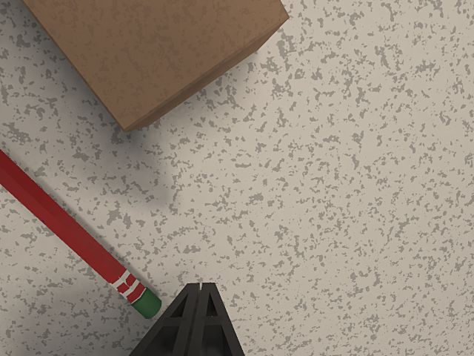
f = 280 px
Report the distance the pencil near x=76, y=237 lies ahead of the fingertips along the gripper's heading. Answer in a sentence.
Measured along the approach axis, the fingertips are short of the pencil near x=76, y=237 by 2.2 centimeters.
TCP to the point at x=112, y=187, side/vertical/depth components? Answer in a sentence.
Your fingertips get to the point at x=112, y=187 if you move the hand 4.3 centimeters left, 2.7 centimeters up and 3.6 centimeters forward.
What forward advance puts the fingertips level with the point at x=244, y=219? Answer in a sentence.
Ignoring sideways offset, the point at x=244, y=219 is ahead of the fingertips along the gripper's pointing direction by 4.1 centimeters.
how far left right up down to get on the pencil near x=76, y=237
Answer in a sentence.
Aiming the tool tip at the pencil near x=76, y=237 without moving forward requires 5.6 centimeters left and 0.9 centimeters up.
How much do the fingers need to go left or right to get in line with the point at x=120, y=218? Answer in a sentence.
For the fingers to line up with the point at x=120, y=218, the hand should shift 4.1 centimeters left.
